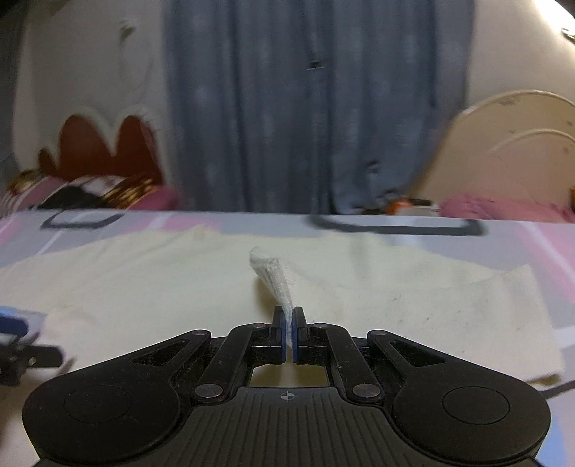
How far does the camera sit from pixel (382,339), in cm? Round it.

About 8cm.

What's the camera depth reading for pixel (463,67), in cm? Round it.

I'd estimate 67cm.

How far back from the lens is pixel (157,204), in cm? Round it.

Depth: 118cm.

